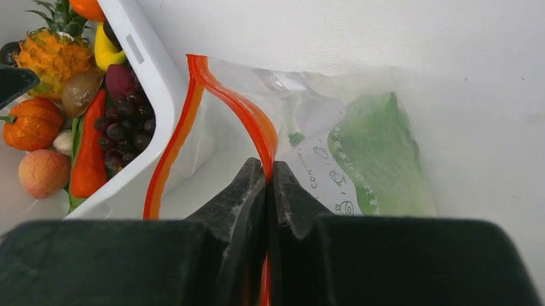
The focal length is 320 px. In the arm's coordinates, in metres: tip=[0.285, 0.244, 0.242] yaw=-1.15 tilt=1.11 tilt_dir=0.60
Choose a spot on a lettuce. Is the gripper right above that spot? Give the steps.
Lettuce: pixel (384, 150)
Where the gripper would land: (334, 181)
Offset right in the picture ~ 0.051 m
Offset up in the picture ~ 0.032 m
Picture right, in the arm's axes = (cos(yaw), sin(yaw)) = (cos(-1.15), sin(-1.15)) = (0.408, -0.913)
Picture up, in the arm's axes = (-sin(yaw), cos(yaw)) = (0.913, 0.408)
Move = offset right * picture right + offset up * picture up = 0.051 * (0.408, -0.913) + 0.032 * (0.913, 0.408) = (0.050, -0.034) m
Target = tip + move = (0.285, 0.244) + (0.050, -0.034) = (0.335, 0.210) m
Length of the move = sqrt(0.050**2 + (-0.034)**2) = 0.060 m
Lined up (within 0.02 m)? 0.060 >= 0.02, so no
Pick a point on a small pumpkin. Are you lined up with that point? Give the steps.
Small pumpkin: pixel (28, 124)
Where the gripper would land: (334, 181)
Offset right in the picture ~ -0.408 m
Offset up in the picture ~ 0.077 m
Picture right, in the arm's axes = (cos(yaw), sin(yaw)) = (cos(-1.15), sin(-1.15)) = (0.408, -0.913)
Picture up, in the arm's axes = (-sin(yaw), cos(yaw)) = (0.913, 0.408)
Move = offset right * picture right + offset up * picture up = -0.408 * (0.408, -0.913) + 0.077 * (0.913, 0.408) = (-0.096, 0.404) m
Target = tip + move = (0.285, 0.244) + (-0.096, 0.404) = (0.189, 0.648) m
Length of the move = sqrt((-0.096)**2 + 0.404**2) = 0.415 m
Lined up (within 0.02 m)? 0.415 >= 0.02, so no
